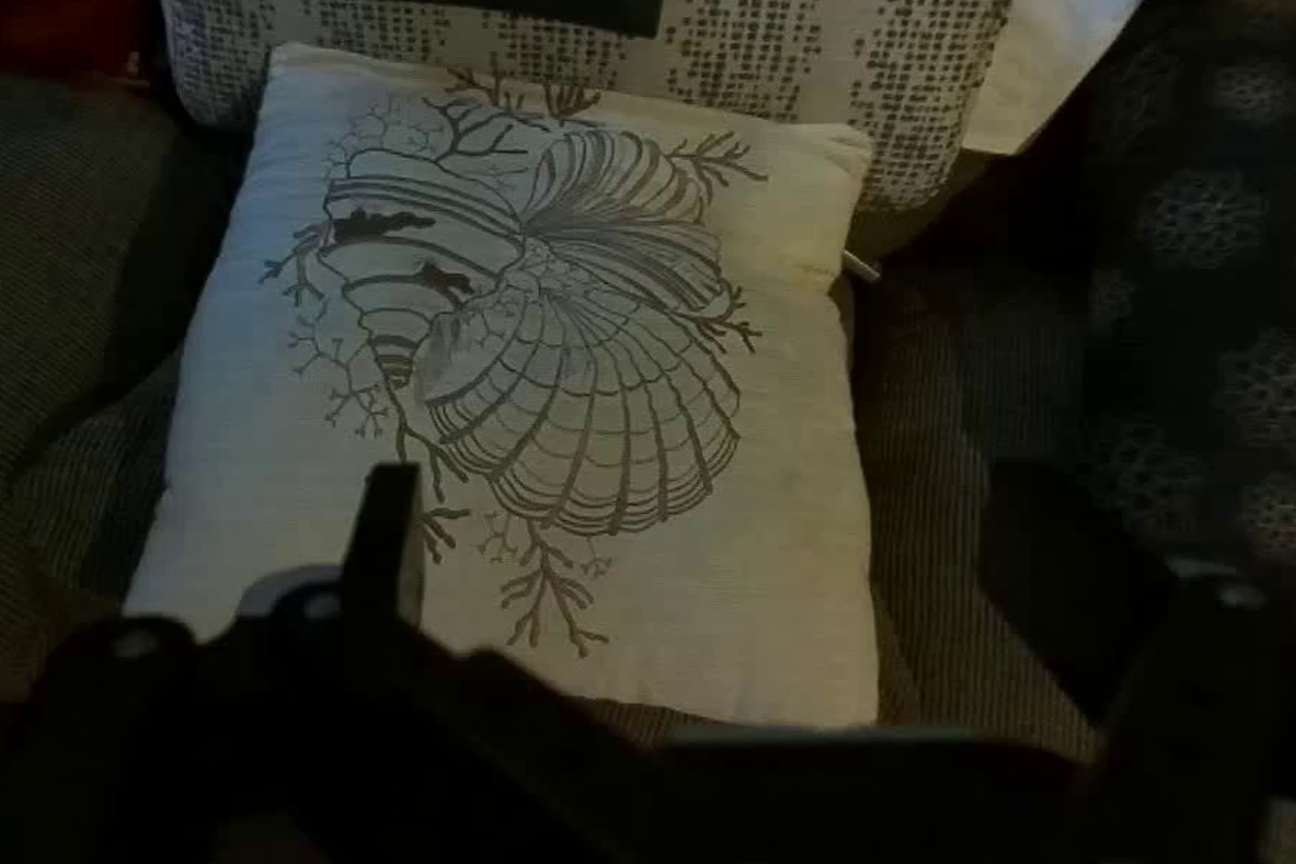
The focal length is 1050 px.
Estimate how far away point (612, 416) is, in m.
0.581
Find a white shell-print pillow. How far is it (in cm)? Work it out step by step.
Location: (513, 304)
Endpoints: (191, 332), (852, 433)
Apparent size = √((852 − 191)² + (433 − 332)²) = 669 px
Actual size ≈ 39.1 cm
Depth = focal length × actual size / apparent size = 1050 × 39.1 / 669 = 61.4 cm
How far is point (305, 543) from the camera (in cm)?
53.0
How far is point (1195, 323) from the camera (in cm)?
66.6
